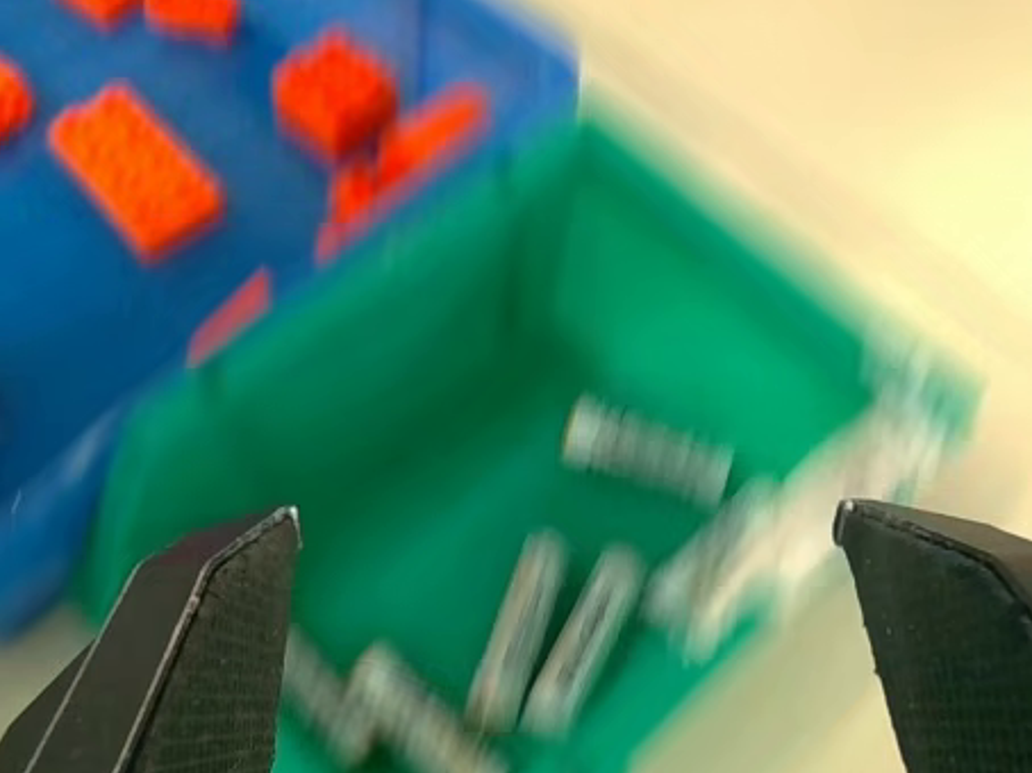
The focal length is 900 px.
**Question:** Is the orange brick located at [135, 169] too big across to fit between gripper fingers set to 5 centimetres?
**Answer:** no

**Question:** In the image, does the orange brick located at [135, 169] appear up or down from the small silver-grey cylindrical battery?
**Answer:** up

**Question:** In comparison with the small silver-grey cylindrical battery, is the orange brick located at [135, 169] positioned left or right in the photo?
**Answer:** left

